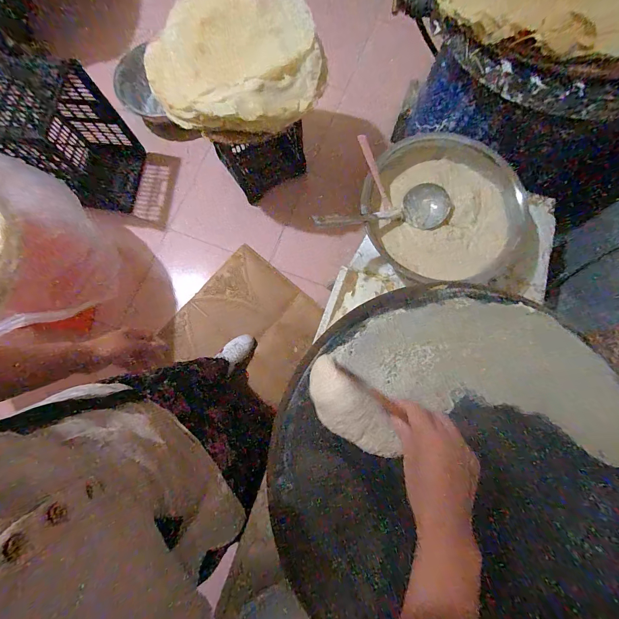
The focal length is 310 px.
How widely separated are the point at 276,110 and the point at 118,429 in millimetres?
912

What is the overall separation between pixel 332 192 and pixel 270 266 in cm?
41.0

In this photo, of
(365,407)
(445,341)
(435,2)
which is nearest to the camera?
(365,407)

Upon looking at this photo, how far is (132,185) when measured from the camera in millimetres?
1332

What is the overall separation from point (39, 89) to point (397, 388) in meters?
1.472

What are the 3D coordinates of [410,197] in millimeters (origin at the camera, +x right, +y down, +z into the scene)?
(238, -263, 736)

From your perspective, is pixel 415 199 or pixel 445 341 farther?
pixel 415 199

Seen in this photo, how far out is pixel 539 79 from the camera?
630mm

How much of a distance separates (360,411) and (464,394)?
0.156 meters

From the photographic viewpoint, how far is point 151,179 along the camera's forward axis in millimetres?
1341

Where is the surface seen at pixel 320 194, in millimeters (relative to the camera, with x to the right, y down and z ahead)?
(49, -492, 1340)

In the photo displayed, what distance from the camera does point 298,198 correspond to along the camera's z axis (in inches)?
53.19

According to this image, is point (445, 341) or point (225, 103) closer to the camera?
point (445, 341)

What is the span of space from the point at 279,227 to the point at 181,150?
20.14 inches

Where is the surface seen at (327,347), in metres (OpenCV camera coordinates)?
(0.026, 0.055, 0.460)

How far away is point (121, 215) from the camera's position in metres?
1.322

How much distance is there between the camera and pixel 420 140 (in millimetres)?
761

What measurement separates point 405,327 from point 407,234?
0.358 meters

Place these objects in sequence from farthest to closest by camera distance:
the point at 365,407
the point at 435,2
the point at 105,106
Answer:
1. the point at 105,106
2. the point at 435,2
3. the point at 365,407

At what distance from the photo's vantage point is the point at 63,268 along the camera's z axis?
2.801 ft

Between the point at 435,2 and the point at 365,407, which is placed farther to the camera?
the point at 435,2

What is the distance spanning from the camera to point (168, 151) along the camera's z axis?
4.354 feet

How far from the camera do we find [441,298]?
469mm
